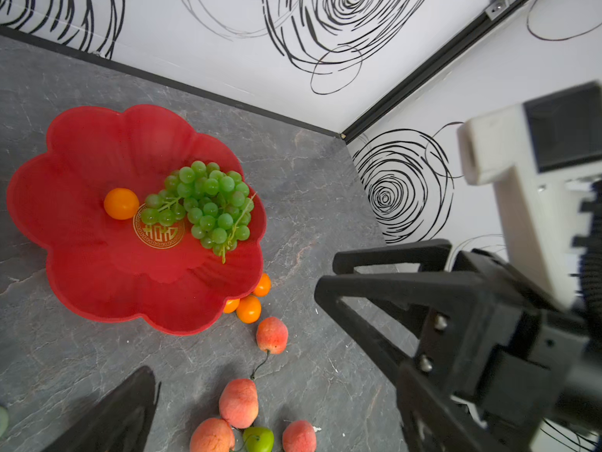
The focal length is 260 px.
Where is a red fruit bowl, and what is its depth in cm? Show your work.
Position in the image: (85, 154)
Edge pixels: (78, 107), (204, 329)
Size in pixels = sqrt((204 - 78)^2 + (329 - 107)^2) = 255 px
Real size: about 24.7 cm
Depth = focal length * real size / size in pixels = 260 * 24.7 / 255 = 25.2 cm
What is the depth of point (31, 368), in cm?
21.2
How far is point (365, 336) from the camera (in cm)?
14.3
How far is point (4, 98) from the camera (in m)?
0.270
